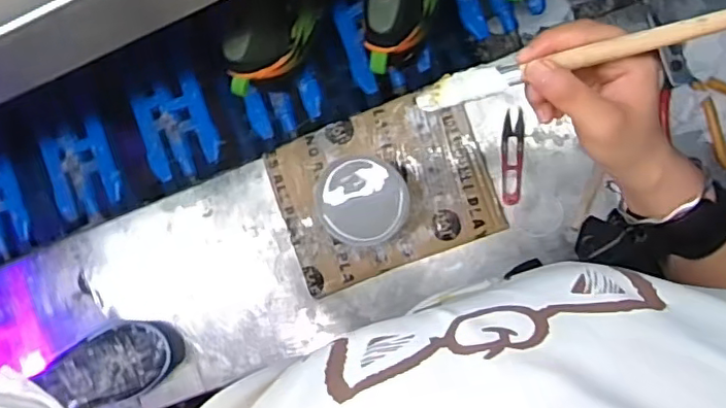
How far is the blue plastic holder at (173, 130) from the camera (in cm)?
75.6
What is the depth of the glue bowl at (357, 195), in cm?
65.2
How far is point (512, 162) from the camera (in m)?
0.672
